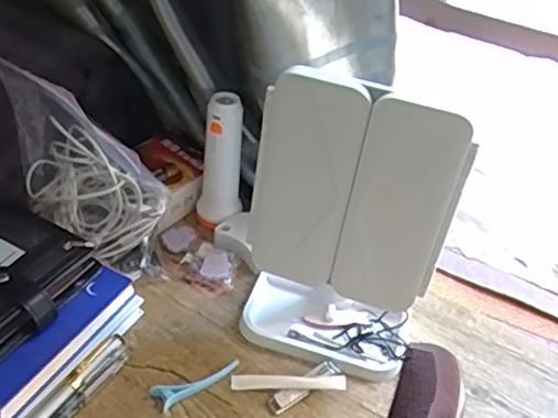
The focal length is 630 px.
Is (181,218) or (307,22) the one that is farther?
(181,218)

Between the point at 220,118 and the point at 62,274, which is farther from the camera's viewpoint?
the point at 220,118

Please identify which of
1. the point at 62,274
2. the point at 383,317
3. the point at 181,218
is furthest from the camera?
the point at 181,218

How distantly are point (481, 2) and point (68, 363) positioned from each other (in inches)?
39.36

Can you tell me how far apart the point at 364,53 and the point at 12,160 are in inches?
12.51

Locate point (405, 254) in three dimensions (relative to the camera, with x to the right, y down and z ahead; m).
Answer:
(0.093, 0.034, 0.470)

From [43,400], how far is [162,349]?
0.337ft

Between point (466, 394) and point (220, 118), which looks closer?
point (466, 394)

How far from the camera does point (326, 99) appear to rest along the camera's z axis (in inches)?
16.62

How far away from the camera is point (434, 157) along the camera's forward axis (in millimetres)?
424

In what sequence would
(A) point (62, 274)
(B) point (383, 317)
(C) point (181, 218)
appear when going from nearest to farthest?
(A) point (62, 274), (B) point (383, 317), (C) point (181, 218)

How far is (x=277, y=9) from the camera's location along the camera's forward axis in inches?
19.27

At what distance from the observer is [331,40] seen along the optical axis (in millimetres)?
538

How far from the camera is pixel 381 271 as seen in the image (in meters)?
0.484

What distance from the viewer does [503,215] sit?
0.921 m

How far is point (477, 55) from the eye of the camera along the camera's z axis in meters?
1.171

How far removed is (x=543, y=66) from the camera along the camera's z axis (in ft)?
3.734

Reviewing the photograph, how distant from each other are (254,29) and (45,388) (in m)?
0.320

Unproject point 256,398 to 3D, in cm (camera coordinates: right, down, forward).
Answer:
(-1.7, 14.9, 49.8)

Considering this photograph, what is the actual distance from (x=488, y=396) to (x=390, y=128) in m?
0.250

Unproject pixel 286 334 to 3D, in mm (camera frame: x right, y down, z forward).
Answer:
(7, 109, 548)

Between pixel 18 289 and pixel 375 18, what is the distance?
0.364 metres

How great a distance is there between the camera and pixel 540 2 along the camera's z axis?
45.77 inches
